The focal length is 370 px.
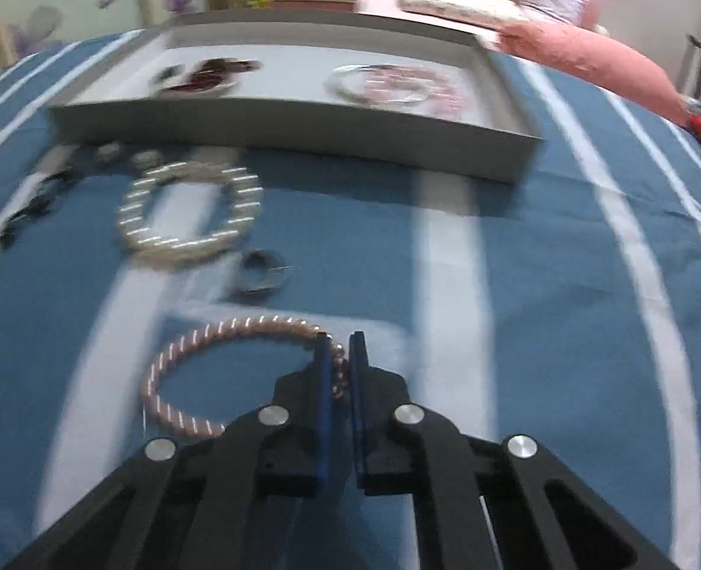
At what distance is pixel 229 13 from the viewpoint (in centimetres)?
27.6

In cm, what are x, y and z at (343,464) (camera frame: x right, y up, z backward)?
(-0.2, -5.8, -10.7)

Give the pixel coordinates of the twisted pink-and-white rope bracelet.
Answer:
[199, 363]

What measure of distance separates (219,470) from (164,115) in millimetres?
188

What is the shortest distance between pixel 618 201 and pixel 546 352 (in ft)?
0.490

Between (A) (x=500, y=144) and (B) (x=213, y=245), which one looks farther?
(A) (x=500, y=144)

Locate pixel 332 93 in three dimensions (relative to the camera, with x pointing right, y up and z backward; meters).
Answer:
(-0.012, 0.135, -0.233)

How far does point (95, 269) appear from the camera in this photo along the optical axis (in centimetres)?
13.7

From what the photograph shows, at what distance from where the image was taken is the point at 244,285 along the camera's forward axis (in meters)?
0.141

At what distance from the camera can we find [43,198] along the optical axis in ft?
0.501

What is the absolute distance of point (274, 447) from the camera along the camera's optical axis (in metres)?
0.074

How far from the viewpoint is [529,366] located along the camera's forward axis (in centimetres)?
13.0

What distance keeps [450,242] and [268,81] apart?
0.616ft

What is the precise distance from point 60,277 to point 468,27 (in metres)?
1.772

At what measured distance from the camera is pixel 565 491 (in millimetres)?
56

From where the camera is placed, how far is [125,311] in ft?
0.422

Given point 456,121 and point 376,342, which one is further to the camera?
point 456,121

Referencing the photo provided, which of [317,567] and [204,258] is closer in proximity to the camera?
[317,567]
